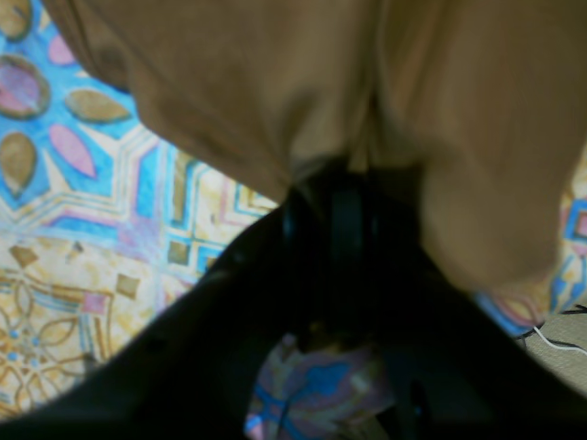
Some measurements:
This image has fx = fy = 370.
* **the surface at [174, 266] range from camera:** 117 mm.
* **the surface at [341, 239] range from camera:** 91 mm.
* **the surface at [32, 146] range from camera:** 112 mm.
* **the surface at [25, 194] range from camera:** 116 mm.
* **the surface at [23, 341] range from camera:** 132 mm.
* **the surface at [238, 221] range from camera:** 109 mm.
